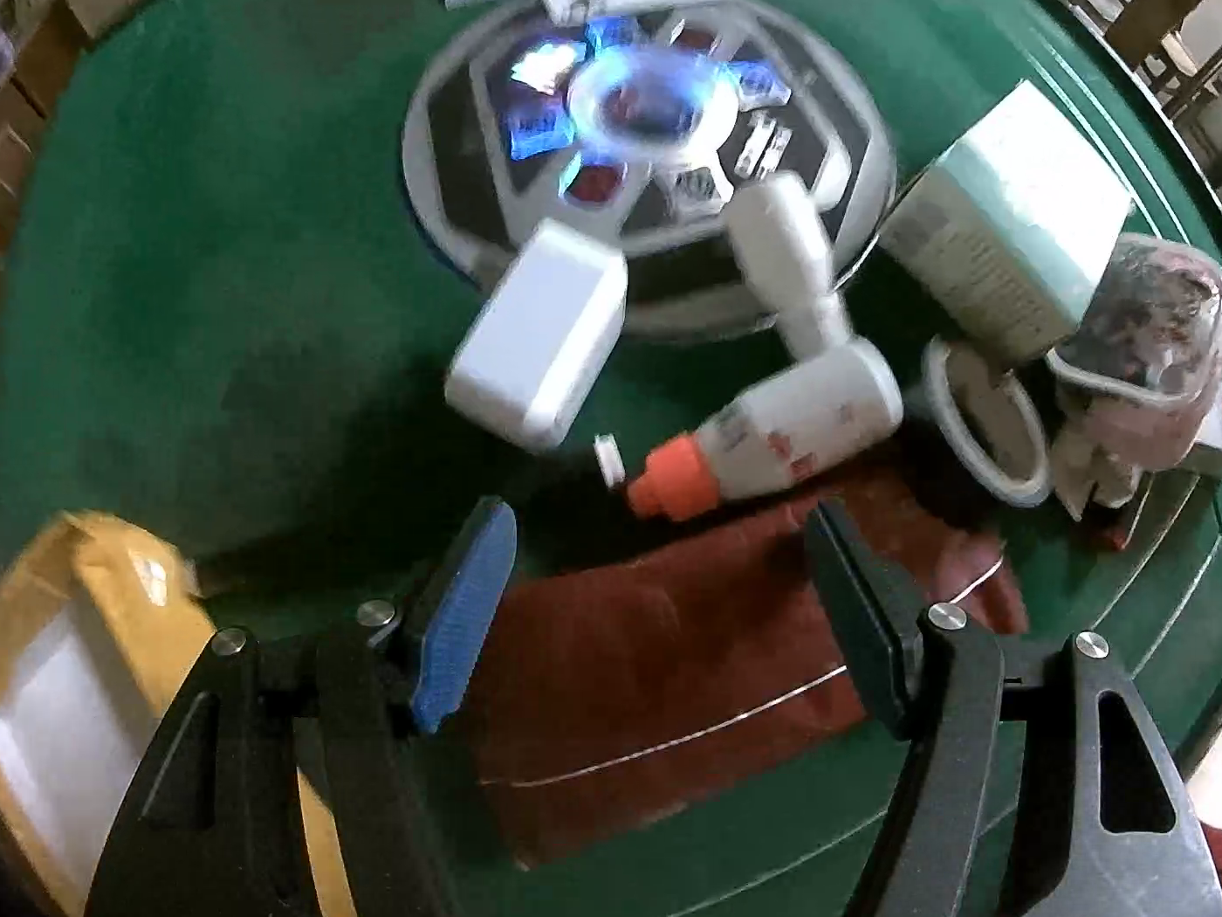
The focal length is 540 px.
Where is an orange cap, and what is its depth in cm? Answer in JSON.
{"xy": [676, 486], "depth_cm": 13.2}
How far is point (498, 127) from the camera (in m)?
0.179
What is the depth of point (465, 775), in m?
0.119
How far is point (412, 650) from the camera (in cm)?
6.8
